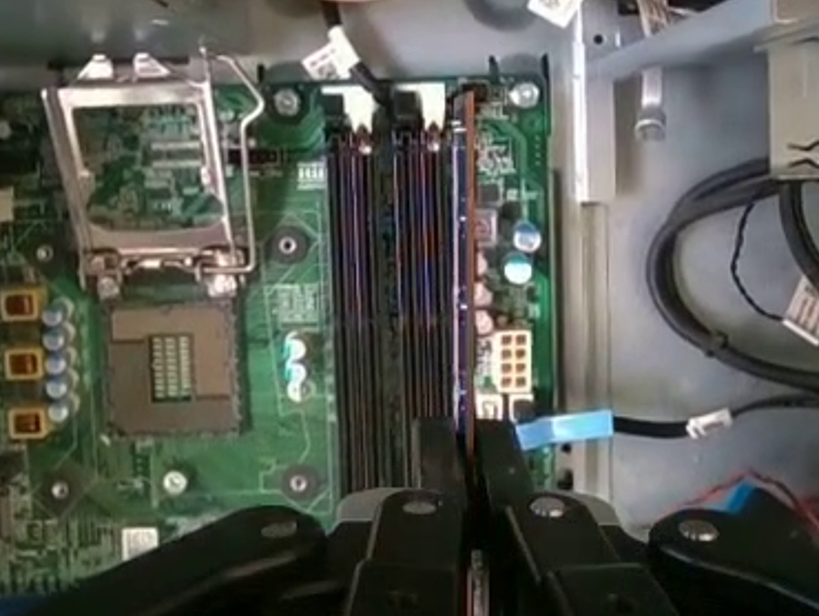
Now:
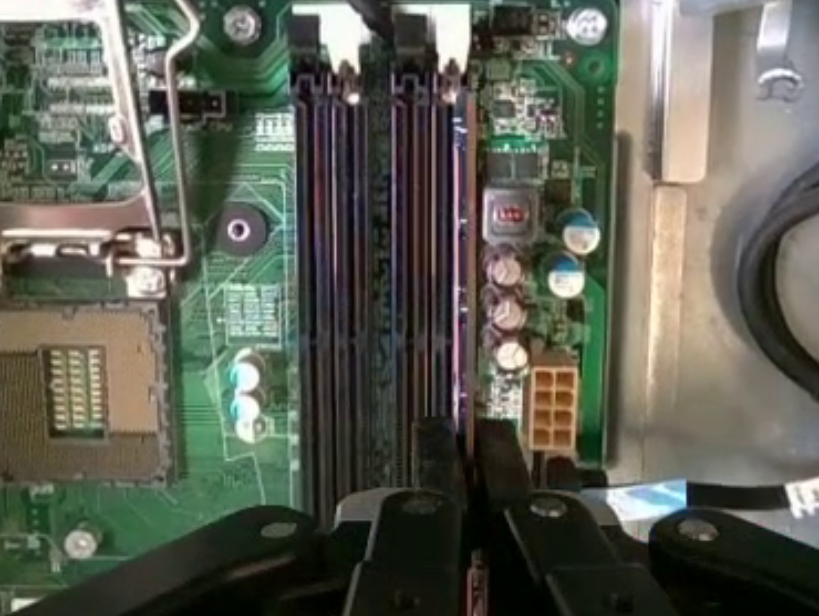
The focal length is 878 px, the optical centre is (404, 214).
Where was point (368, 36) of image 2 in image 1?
[376, 107]
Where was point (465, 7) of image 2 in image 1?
[441, 85]
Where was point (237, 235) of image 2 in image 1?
[287, 249]
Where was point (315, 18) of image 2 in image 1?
[339, 96]
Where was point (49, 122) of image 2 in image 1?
[152, 174]
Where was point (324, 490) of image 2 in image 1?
[354, 436]
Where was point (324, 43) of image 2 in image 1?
[347, 112]
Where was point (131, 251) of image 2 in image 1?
[213, 263]
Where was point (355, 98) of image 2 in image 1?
[368, 150]
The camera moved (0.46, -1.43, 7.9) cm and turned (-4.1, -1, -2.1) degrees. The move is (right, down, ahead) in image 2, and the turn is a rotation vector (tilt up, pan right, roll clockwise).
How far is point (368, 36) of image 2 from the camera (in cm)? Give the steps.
Match in image 1: (376, 107)
Lens distortion: small
Without the rotation = (376, 107) rotated by (4.1, 1, 2.1) degrees = (396, 42)
Parallax in x = 396 - 368 = 28 px
Pixels from centre = 396 - 404 = -8 px
Depth = (focal length · move right - pixels from centre · move ahead) / parallax = (878 · 0.46 - (-8) · 7.9) / 28 = (403.88 - (-63.2)) / 28 = 467.08 / 28 = 16.7 cm
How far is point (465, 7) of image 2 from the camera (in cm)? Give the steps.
Match in image 1: (441, 85)
Lens distortion: small
Without the rotation = (441, 85) rotated by (4.1, 1, 2.1) degrees = (463, 22)
Parallax in y = 22 - 7 = 15 px
Pixels from centre = 22 - 214 = -192 px
Depth = (focal length · move down - pixels from centre · move ahead) / parallax = (878 · (-1.43) - (-192) · 7.9) / 15 = (-1255.54 - (-1516.8)) / 15 = 261.26 / 15 = 17.4 cm
